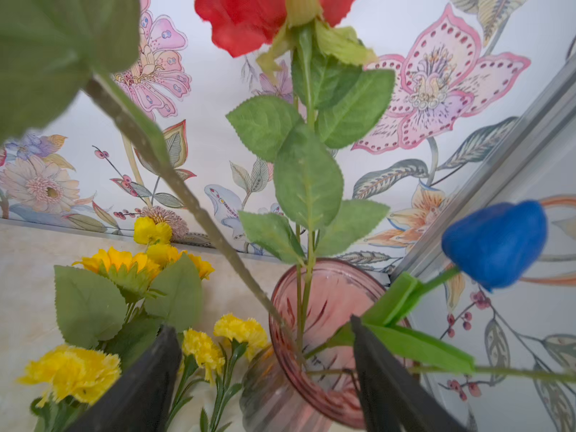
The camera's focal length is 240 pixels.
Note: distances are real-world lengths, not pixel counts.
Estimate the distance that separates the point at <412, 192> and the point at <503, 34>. Best guess: 18.8 cm.
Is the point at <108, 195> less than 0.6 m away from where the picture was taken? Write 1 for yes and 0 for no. 1
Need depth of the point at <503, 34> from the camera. Close to 25.8 cm.
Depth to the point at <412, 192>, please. The depth is 38.5 cm.
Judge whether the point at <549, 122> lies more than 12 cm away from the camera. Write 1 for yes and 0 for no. 1
